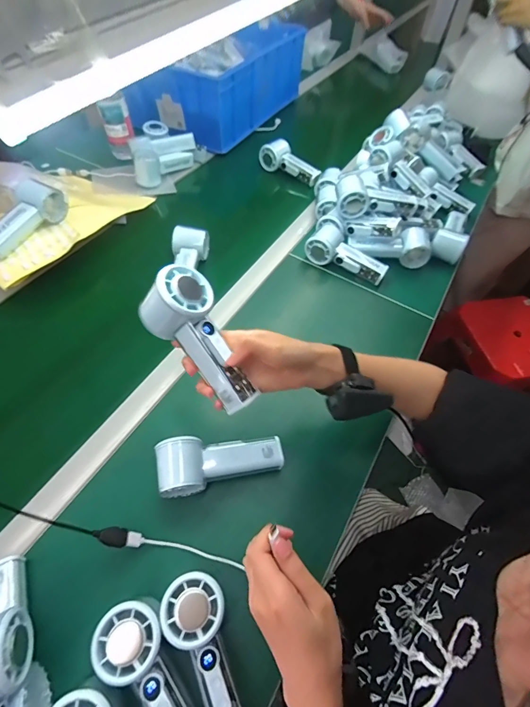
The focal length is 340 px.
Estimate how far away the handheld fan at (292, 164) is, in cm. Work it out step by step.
Edge pixels: (263, 144), (311, 187)
Actual span ≈ 15.1 cm
Span in the image = sqrt((311 - 263)^2 + (187 - 144)^2) = 64 px
Depth = focal length * actual span / span in the image = 340 * 15.1 / 64 = 80.2 cm
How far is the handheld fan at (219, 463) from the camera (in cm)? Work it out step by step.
Edge pixels: (156, 470), (283, 454)
Actual span ≈ 15.4 cm
Span in the image = sqrt((283 - 156)^2 + (470 - 454)^2) = 128 px
Depth = focal length * actual span / span in the image = 340 * 15.4 / 128 = 40.9 cm
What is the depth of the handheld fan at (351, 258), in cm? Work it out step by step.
Edge pixels: (311, 235), (377, 286)
Actual span ≈ 15.5 cm
Span in the image = sqrt((377 - 311)^2 + (286 - 235)^2) = 83 px
Depth = focal length * actual span / span in the image = 340 * 15.5 / 83 = 63.5 cm
